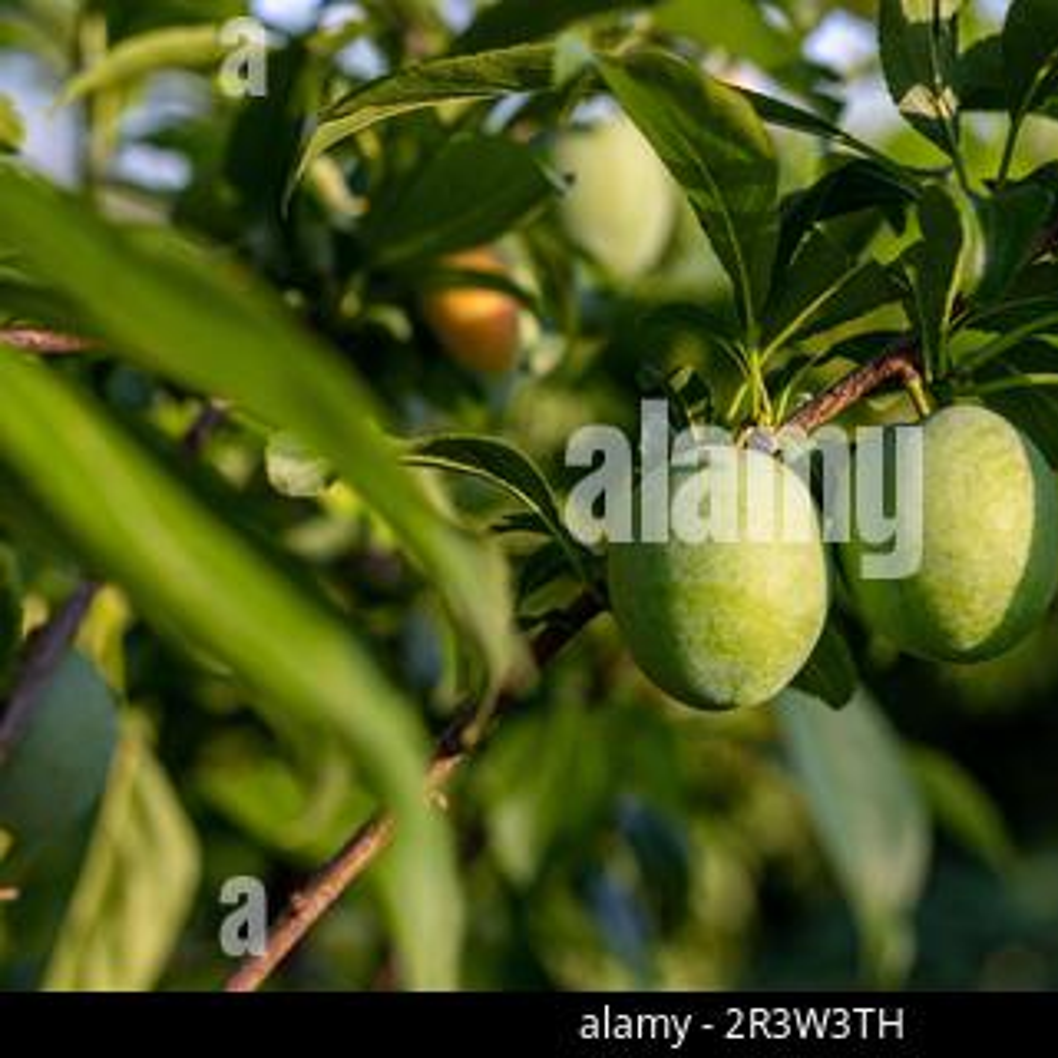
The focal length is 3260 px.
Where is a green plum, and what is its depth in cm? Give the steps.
Position in the image: (722, 580)
Edges: (709, 709), (735, 447)
Span in pixels = sqrt((735 - 709)^2 + (709 - 447)^2) = 263 px
Real span: about 4.1 cm
Distance = focal length * real span / span in pixels = 3260 * 4.1 / 263 = 50.8 cm
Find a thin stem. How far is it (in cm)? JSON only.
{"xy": [805, 424], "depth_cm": 53.7}
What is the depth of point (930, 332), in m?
0.53
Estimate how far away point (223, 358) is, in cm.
36.9
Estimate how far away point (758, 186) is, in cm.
53.5
